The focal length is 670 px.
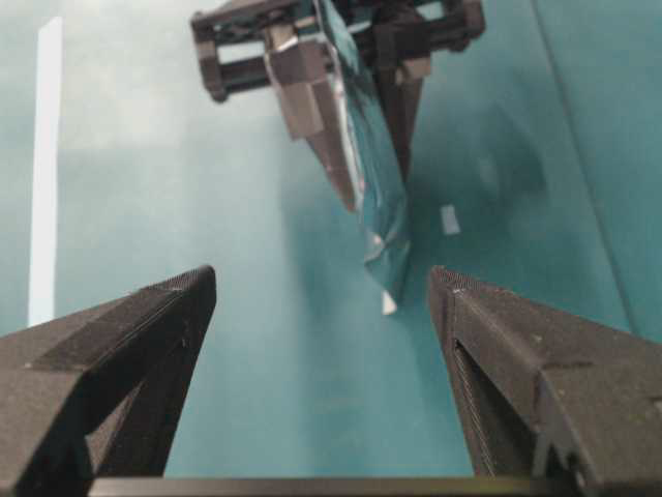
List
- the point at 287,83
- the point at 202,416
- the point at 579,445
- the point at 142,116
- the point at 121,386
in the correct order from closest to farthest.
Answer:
the point at 579,445 < the point at 121,386 < the point at 287,83 < the point at 202,416 < the point at 142,116

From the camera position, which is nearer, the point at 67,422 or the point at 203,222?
the point at 67,422

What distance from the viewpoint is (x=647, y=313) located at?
0.38 metres

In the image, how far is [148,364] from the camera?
0.12m

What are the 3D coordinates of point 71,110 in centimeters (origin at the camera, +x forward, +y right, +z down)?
(46.7, -17.7, -10.3)

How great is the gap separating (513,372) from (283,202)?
0.34 metres

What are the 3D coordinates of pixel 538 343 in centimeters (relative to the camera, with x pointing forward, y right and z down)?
(9.7, 3.1, 1.2)

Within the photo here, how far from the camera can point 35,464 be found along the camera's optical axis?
8.0 cm

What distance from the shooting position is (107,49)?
1.582ft

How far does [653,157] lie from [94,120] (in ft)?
1.20

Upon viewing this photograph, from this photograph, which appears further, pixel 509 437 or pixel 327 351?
pixel 327 351

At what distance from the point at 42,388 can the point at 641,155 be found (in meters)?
0.41

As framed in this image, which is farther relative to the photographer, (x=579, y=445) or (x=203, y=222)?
(x=203, y=222)

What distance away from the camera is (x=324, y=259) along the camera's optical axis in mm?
413

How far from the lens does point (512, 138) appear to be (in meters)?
0.43

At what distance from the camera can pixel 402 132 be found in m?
0.35

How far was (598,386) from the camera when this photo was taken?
3.21 inches

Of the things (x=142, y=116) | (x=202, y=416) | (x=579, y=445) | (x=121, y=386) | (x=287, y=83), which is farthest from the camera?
(x=142, y=116)

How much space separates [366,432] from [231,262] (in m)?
0.13

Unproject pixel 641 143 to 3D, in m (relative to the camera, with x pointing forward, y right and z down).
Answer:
(0.420, 0.197, -0.072)

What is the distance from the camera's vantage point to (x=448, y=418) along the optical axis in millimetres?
374

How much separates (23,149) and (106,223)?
8.7cm

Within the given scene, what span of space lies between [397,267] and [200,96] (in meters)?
0.20
